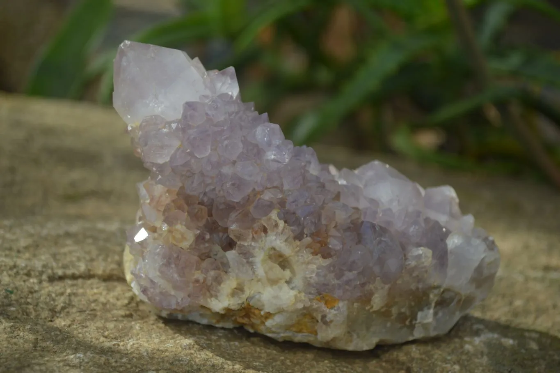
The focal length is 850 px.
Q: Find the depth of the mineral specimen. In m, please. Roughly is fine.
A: 0.24 metres, roughly.
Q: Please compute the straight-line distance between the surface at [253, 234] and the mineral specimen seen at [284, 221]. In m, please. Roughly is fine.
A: It comes to 0.01 metres.
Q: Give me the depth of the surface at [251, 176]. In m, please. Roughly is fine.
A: About 0.24 metres.
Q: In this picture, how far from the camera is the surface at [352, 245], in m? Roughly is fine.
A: Estimated at 0.24 metres.
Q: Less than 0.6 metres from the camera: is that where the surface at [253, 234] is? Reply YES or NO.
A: YES
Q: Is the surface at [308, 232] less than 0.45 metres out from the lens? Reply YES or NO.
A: YES
